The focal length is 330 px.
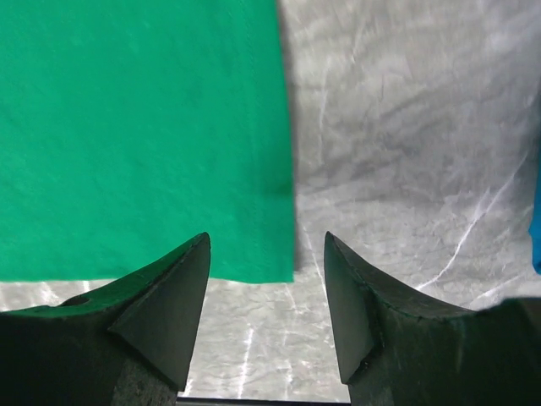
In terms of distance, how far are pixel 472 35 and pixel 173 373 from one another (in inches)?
6.34

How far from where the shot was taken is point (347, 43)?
0.449ft

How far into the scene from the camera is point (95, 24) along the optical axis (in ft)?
0.485

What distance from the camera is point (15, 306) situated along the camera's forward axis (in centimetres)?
27.1

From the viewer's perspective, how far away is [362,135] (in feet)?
0.508

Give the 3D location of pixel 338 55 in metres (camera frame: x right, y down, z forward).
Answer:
(0.026, -0.062, 0.140)

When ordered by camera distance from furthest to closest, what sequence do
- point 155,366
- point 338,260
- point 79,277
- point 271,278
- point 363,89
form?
point 79,277
point 271,278
point 363,89
point 338,260
point 155,366

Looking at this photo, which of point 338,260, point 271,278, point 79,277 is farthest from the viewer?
point 79,277

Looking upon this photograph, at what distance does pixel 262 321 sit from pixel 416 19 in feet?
0.641

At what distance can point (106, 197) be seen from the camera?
0.197m

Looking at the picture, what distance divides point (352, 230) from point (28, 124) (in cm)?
18.7

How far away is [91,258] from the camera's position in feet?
0.736

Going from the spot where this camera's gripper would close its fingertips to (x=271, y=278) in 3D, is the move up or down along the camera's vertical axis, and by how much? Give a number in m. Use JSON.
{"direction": "down", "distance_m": 0.030}

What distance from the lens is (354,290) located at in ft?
0.290

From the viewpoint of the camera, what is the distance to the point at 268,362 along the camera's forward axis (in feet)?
0.821

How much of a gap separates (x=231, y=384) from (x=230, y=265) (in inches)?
5.20

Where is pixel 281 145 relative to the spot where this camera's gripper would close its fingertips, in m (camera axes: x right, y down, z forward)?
(0.007, -0.046, 0.014)

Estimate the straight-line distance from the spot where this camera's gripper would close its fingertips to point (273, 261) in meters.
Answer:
0.053

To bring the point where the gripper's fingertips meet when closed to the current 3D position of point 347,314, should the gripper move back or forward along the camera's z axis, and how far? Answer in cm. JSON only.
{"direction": "back", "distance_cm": 5.2}

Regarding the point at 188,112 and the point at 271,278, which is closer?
the point at 188,112

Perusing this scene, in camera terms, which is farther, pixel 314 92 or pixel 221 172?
pixel 221 172

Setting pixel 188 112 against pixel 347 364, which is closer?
pixel 347 364

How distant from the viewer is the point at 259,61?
0.476 ft

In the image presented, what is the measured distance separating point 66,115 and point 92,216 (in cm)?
6.3

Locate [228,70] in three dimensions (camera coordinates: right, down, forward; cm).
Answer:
(-2.2, -5.9, 14.9)

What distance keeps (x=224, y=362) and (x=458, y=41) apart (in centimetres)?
25.6

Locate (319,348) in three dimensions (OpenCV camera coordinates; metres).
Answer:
(0.029, 0.103, 0.233)
